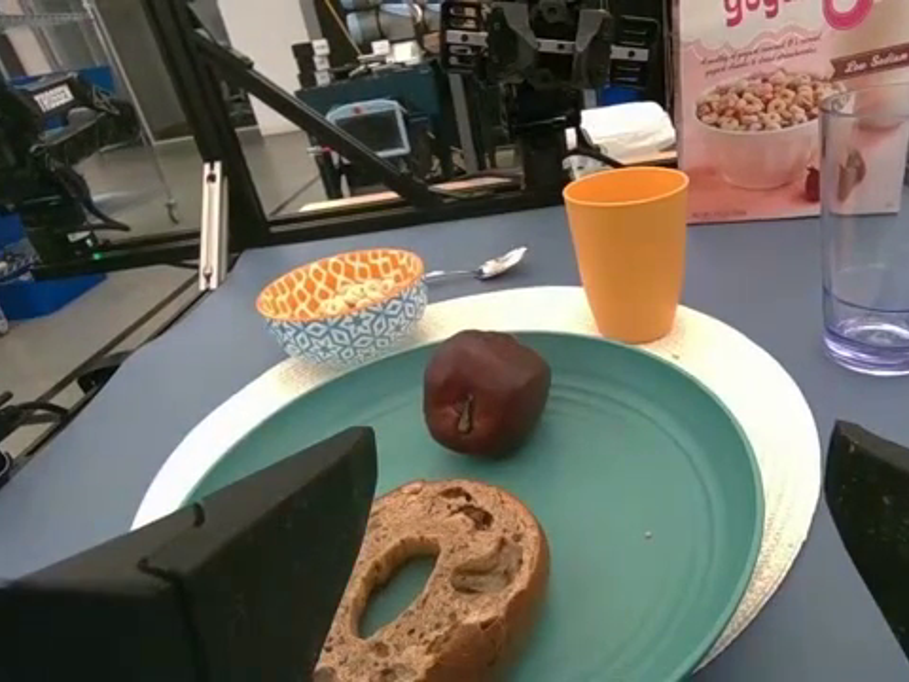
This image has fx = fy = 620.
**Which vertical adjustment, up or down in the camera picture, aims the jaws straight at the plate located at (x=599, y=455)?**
down

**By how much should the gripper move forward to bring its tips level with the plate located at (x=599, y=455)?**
17.7 centimetres

